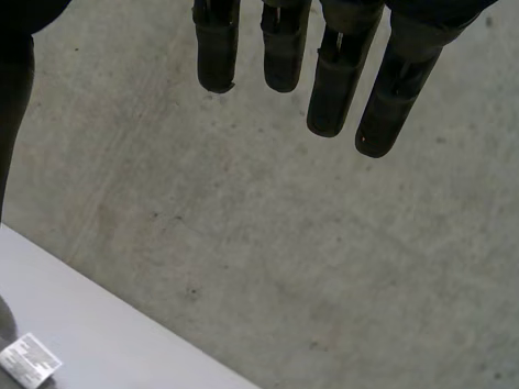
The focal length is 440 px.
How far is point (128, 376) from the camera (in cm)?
54.3
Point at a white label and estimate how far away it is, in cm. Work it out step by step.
Pixel: (28, 360)
Edge pixels: (11, 344), (45, 378)
Apparent span = √((45 - 11)² + (378 - 344)²) = 48 px
Physical span ≈ 4.4 cm
Depth = focal length · physical span / apparent span = 440 · 4.4 / 48 = 40.3 cm
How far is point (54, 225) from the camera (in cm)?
73.4
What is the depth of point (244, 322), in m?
0.680
